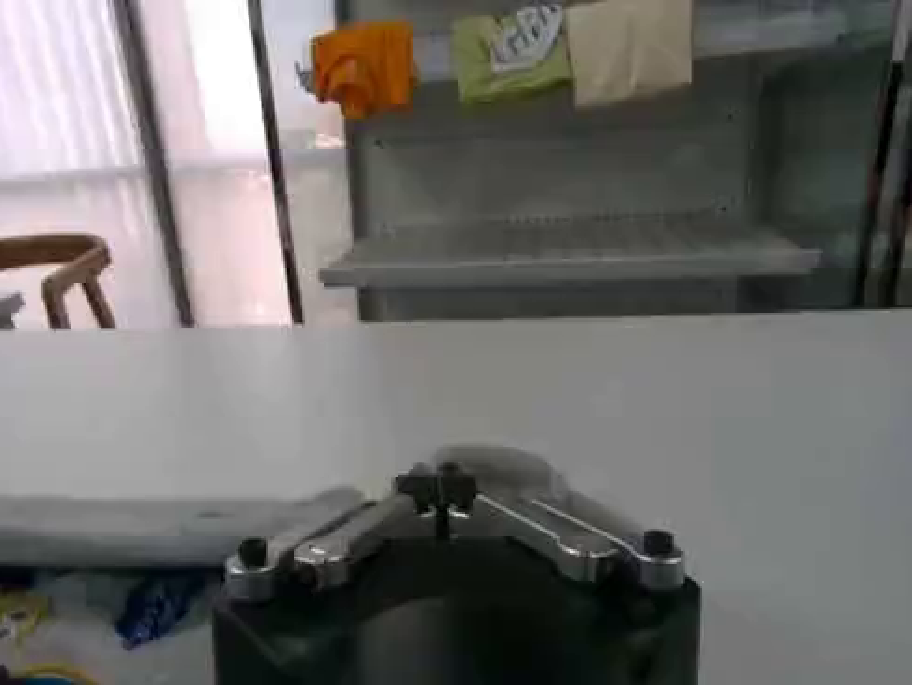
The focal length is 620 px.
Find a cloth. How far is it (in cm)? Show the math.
Location: (626, 34)
Edge pixels: (570, 53), (691, 53)
Size in pixels = 691 - 570 = 121 px
True size: about 19.1 cm
Depth = focal length * true size / size in pixels = 620 * 19.1 / 121 = 97.9 cm
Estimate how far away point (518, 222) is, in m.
1.446
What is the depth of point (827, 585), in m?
0.259
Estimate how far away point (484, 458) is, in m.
0.354
